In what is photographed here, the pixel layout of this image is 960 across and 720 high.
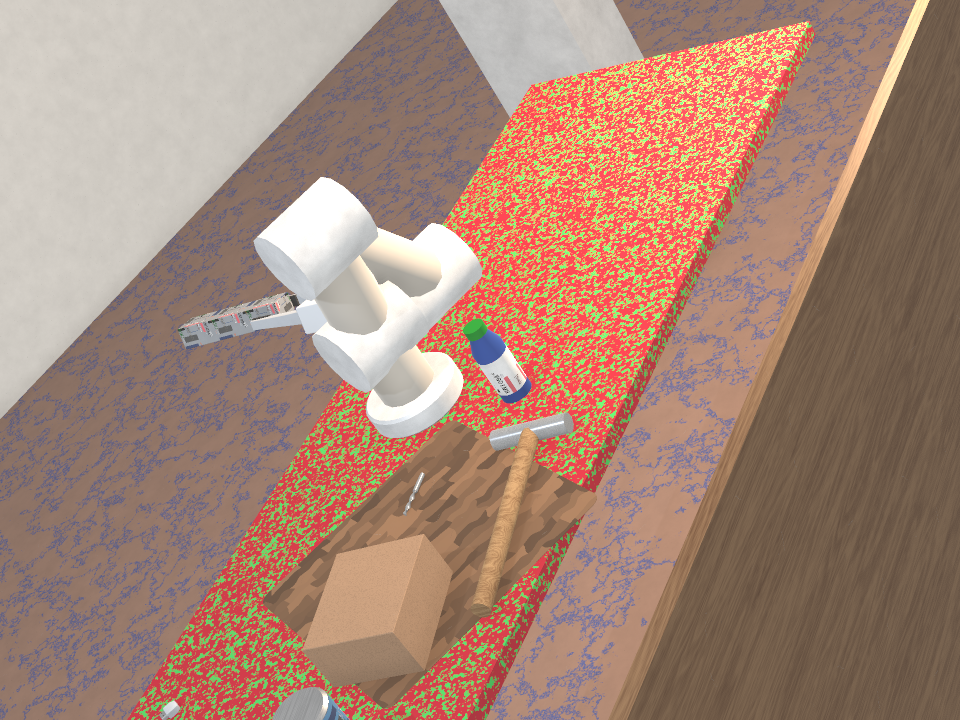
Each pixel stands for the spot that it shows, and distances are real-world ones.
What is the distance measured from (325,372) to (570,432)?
2.241 m

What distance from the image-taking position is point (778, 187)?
381.9cm

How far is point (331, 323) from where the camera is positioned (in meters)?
2.186

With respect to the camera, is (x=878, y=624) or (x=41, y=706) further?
(x=41, y=706)

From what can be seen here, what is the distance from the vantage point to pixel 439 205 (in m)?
4.633

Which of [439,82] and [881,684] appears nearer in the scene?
[881,684]

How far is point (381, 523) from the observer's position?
2.144m

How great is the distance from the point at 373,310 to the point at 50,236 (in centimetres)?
322.8

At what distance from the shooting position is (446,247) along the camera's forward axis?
2339mm

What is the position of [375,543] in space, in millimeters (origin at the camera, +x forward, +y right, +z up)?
(2118, -136, -238)

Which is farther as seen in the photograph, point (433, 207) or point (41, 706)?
point (433, 207)

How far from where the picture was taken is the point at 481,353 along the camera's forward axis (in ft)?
7.059

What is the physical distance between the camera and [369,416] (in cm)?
229.1

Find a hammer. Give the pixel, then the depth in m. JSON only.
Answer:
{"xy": [512, 498], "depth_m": 2.002}

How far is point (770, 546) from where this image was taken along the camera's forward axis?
5.572 ft

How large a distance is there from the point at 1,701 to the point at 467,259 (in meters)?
2.118

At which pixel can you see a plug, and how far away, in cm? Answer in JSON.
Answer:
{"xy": [169, 710], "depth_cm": 206.0}

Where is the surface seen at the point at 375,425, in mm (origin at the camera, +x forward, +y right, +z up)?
(2284, -146, -92)

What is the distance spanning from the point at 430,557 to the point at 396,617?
0.376 ft
